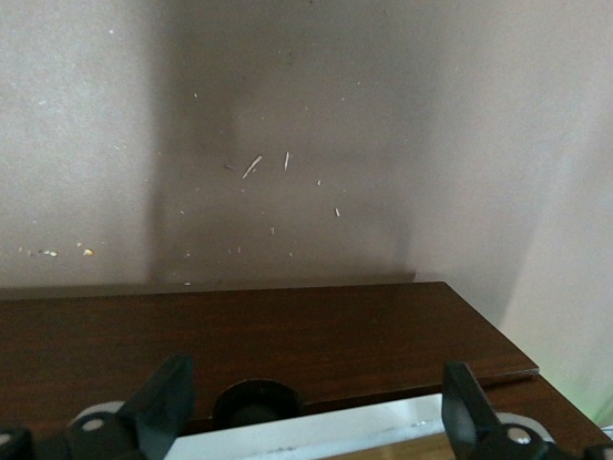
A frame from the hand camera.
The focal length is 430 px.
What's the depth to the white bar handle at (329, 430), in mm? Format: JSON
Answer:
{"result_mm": 156}
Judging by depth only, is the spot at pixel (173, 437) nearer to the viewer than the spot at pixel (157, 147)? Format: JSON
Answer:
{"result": true}
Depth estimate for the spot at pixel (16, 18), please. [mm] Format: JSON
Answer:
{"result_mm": 200}
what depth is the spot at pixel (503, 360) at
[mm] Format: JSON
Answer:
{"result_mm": 237}
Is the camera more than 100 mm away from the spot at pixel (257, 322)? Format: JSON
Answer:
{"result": true}
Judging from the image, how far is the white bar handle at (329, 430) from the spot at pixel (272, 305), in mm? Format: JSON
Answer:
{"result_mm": 117}
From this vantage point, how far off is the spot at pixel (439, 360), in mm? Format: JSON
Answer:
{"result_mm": 231}
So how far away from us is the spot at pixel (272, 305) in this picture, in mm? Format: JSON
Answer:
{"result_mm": 266}
